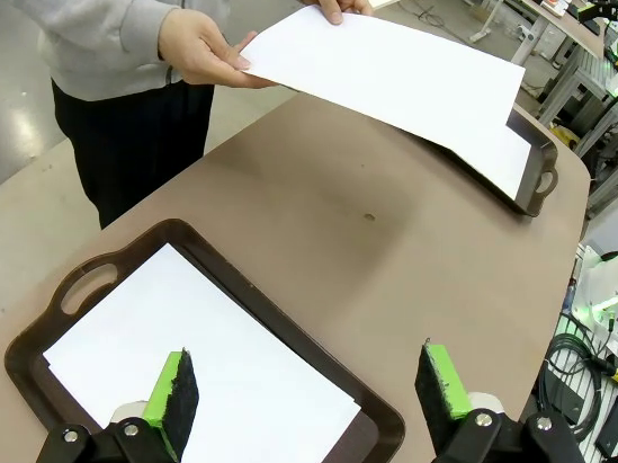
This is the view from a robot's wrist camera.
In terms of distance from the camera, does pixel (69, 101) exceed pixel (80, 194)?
Nope.
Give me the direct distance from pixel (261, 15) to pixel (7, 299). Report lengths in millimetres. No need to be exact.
2109 millimetres.
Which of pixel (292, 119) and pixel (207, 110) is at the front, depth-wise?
Pixel (292, 119).
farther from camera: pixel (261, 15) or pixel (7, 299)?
Pixel (261, 15).
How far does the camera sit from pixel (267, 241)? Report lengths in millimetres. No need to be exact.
533 millimetres.
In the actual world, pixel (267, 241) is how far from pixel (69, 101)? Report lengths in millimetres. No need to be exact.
407 millimetres.
